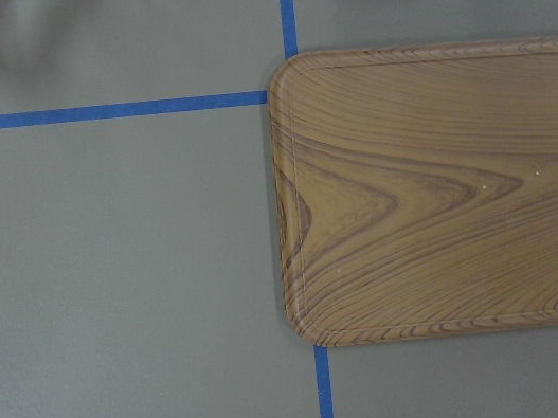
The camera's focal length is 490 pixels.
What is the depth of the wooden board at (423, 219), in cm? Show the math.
Real size ≈ 21.3 cm
Endpoints: (413, 47), (431, 336)
Size in pixels = sqrt((431 - 413)^2 + (336 - 47)^2) = 290 px
Distance = focal length * real size / size in pixels = 490 * 21.3 / 290 = 36.0 cm
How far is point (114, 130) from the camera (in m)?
0.37
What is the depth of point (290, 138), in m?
0.36
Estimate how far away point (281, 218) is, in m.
0.36
